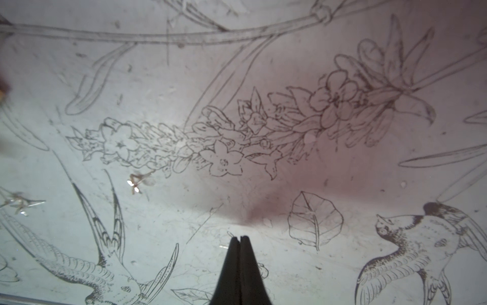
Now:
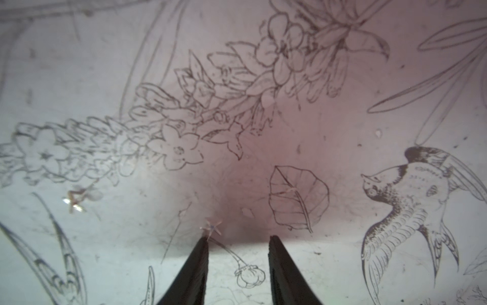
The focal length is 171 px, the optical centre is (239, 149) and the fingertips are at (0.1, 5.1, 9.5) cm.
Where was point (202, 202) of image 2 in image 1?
[231, 205]
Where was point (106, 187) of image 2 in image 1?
[159, 177]
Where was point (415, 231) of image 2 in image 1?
[414, 272]
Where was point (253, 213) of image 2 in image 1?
[272, 223]
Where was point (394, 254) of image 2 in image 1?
[388, 286]
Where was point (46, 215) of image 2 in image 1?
[110, 187]
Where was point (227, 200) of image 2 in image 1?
[253, 208]
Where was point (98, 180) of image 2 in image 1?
[154, 171]
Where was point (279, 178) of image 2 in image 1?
[302, 201]
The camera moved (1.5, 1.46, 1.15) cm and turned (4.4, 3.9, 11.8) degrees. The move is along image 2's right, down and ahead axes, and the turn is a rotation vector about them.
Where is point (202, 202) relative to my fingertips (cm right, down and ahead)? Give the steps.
In image 1: (231, 205)
Lens distortion: small
Without the rotation = (231, 205) rotated by (-4.4, -3.9, -11.8) degrees = (232, 222)
Disparity in x = 232 - 202 = 30 px
Pixels from centre = 232 - 239 = -7 px
Depth = (focal length * move right - pixels from centre * move ahead) / disparity = (171 * 1.5 - (-7) * 1.15) / 30 = (256.5 - (-8.05)) / 30 = 264.55 / 30 = 8.8 cm
Right of the camera = (x - centre x) * depth / focal length = (202 - 239) * 8.8 / 171 = -1.9 cm
Down from the camera = (y - centre y) * depth / focal length = (202 - 149) * 8.8 / 171 = 2.7 cm
From the fingertips = (right, down, depth) - fingertips = (-1.9, 2.7, 8.8) - (0.1, 5.1, 9.5) = (-2.0, -2.4, -0.7) cm
Between the fingers? no
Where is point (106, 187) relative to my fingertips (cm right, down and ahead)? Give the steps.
In image 1: (159, 177)
Lens distortion: small
Without the rotation = (159, 177) rotated by (-4.4, -3.9, -11.8) degrees = (152, 210)
Disparity in x = 152 - 106 = 46 px
Pixels from centre = 152 - 239 = -87 px
Depth = (focal length * move right - pixels from centre * move ahead) / disparity = (171 * 1.5 - (-87) * 1.15) / 46 = (256.5 - (-100.05)) / 46 = 356.55 / 46 = 7.8 cm
Right of the camera = (x - centre x) * depth / focal length = (106 - 239) * 7.8 / 171 = -6.1 cm
Down from the camera = (y - centre y) * depth / focal length = (187 - 149) * 7.8 / 171 = 1.7 cm
From the fingertips = (right, down, depth) - fingertips = (-6.1, 1.7, 7.8) - (0.1, 5.1, 9.5) = (-6.2, -3.4, -1.7) cm
Between the fingers? no
